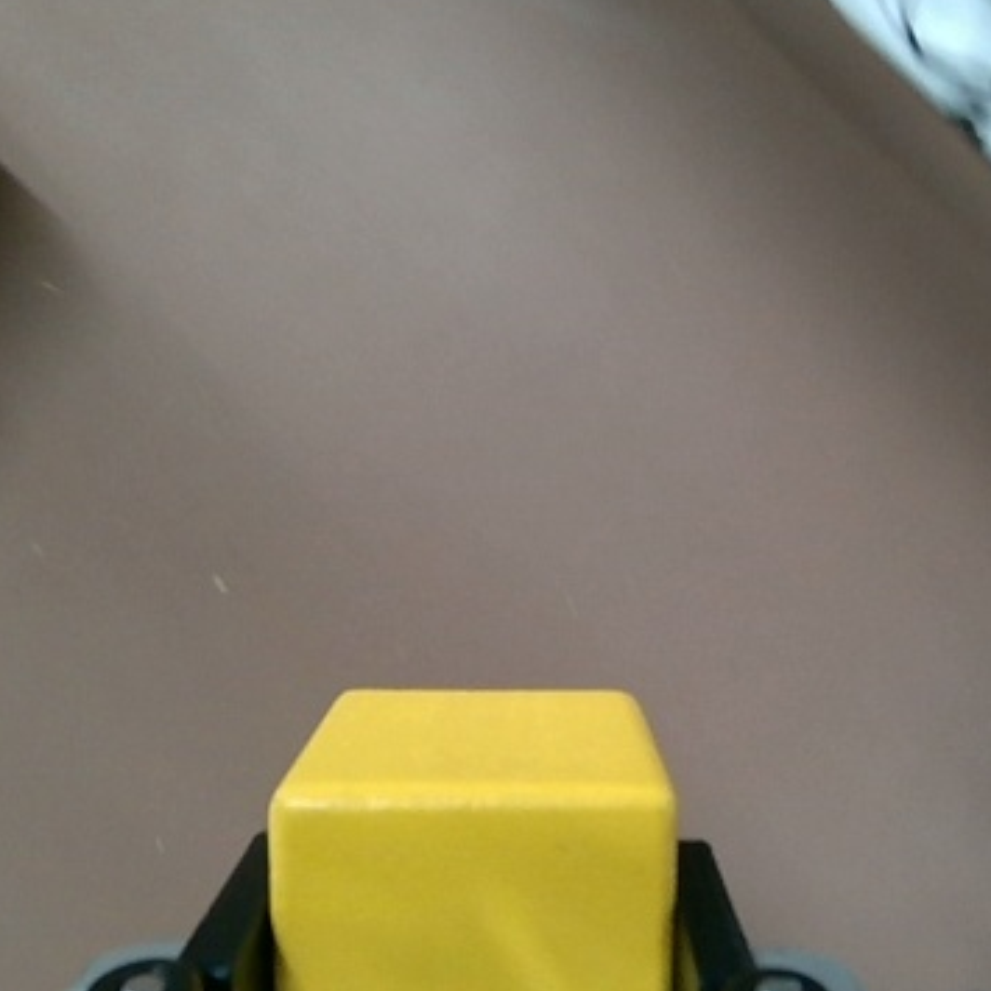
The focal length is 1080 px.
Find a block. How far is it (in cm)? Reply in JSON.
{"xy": [473, 841], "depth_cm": 13.1}
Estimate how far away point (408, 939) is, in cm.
13.2
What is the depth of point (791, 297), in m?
0.580
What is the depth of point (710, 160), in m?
0.581
